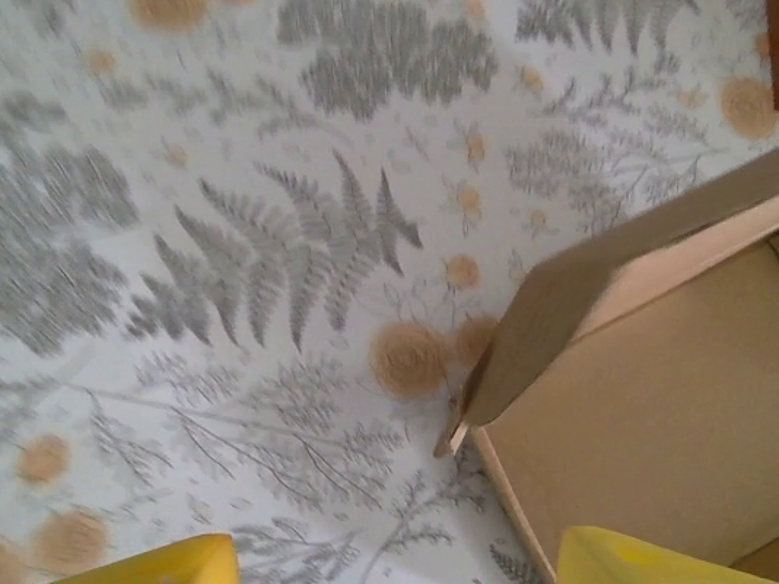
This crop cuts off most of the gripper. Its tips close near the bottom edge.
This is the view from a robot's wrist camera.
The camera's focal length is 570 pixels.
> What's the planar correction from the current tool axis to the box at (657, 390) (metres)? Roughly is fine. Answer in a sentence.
Move the gripper 0.14 meters to the right and 0.08 meters down.
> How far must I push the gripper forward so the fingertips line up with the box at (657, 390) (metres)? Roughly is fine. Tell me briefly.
0.19 meters from the fingertips.
